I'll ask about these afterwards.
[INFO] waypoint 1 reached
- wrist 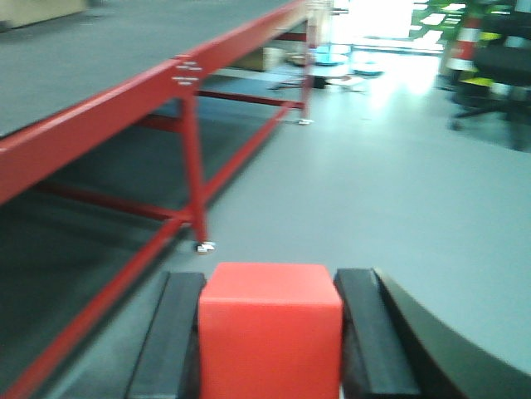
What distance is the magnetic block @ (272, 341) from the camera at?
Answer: 3.8 in
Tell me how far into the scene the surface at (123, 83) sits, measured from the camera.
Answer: 40.4 in
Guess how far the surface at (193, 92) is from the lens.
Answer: 48.4 in
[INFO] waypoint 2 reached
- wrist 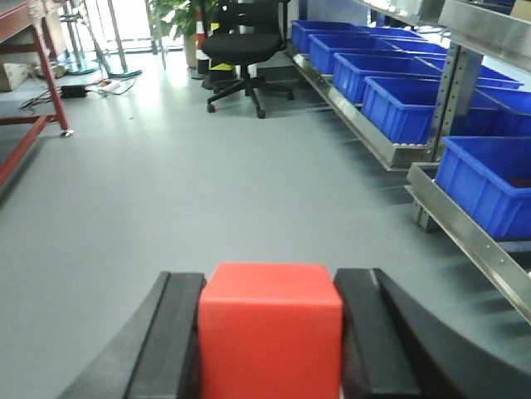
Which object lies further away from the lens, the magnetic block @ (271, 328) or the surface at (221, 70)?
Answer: The surface at (221, 70)
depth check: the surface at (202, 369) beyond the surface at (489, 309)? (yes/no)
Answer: No
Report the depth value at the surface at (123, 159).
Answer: 91.8 in
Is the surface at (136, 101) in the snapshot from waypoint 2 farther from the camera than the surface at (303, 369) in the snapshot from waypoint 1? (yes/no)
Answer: Yes
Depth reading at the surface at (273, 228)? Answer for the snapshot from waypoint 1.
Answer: 70.1 in
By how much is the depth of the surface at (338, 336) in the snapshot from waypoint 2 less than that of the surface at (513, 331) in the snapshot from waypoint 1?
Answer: 47.5 in
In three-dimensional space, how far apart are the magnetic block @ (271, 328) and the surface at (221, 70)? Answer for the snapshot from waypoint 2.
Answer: 131.5 in
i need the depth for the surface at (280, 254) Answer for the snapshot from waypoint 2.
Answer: 63.5 in
